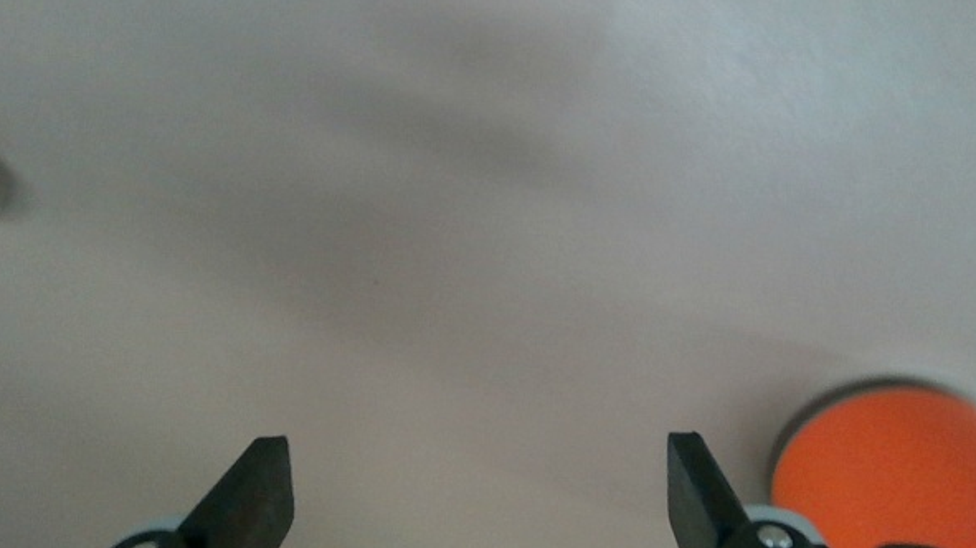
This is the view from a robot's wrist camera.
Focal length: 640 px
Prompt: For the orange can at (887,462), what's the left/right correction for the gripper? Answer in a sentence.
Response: The lateral shift required before the jaws line up with the orange can at (887,462) is 9.8 inches right.

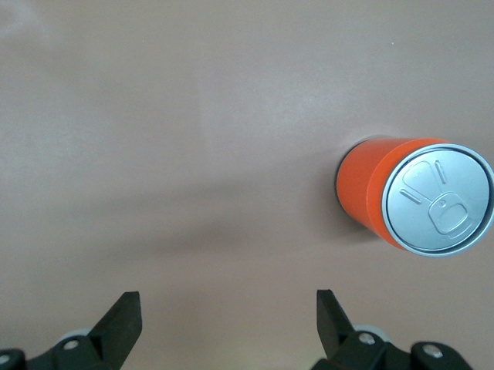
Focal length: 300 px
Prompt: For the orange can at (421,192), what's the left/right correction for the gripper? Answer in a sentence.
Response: The lateral shift required before the jaws line up with the orange can at (421,192) is 10.2 inches right.

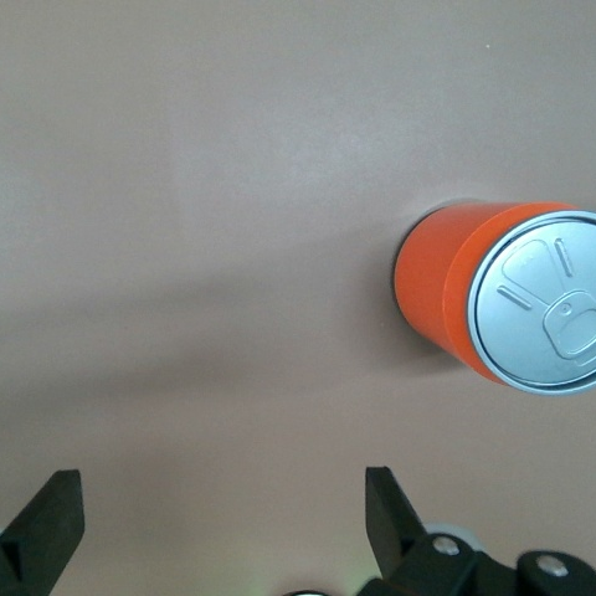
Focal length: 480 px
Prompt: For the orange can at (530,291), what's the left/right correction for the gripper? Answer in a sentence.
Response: The lateral shift required before the jaws line up with the orange can at (530,291) is 10.0 inches right.

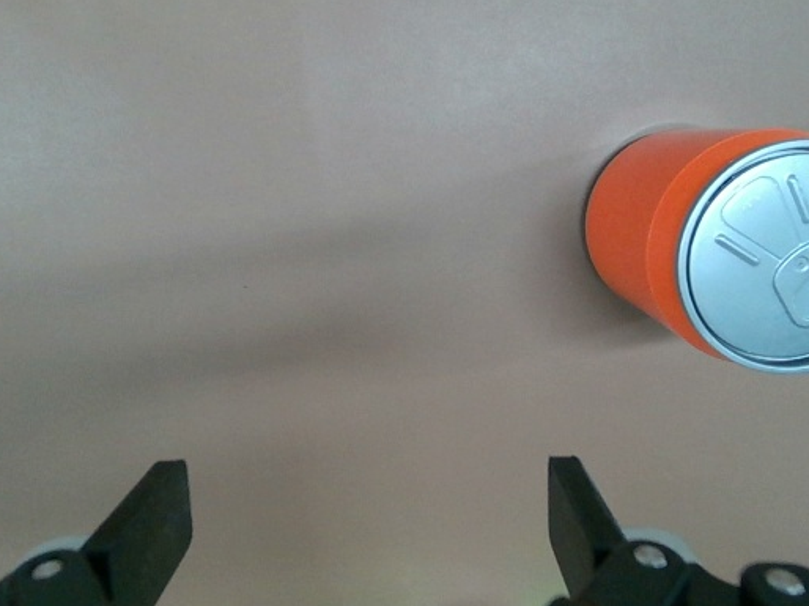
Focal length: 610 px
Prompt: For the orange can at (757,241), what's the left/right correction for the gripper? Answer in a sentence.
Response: The lateral shift required before the jaws line up with the orange can at (757,241) is 10.1 inches right.

